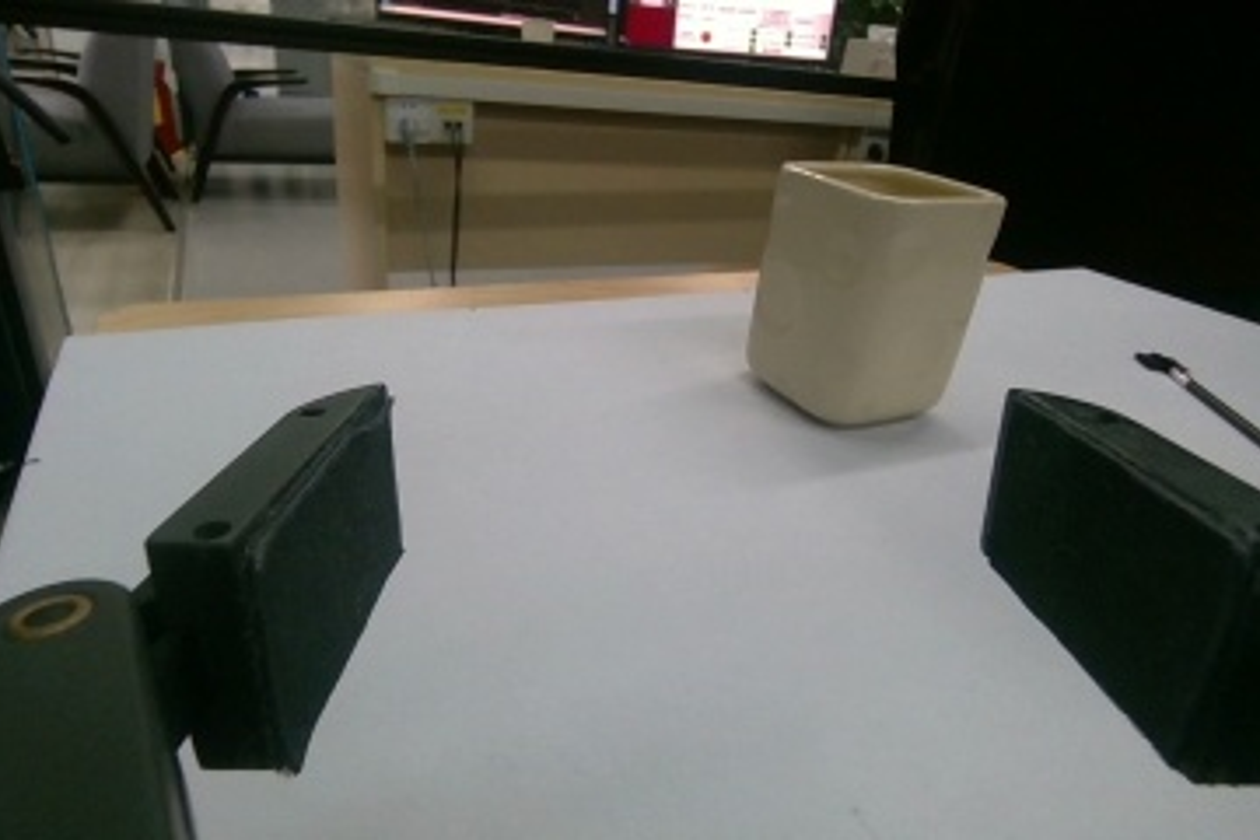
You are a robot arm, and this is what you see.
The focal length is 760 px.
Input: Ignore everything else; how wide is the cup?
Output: 9.7 cm
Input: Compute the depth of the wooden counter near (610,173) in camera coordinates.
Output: 169.4 cm
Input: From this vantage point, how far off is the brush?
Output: 42.3 cm
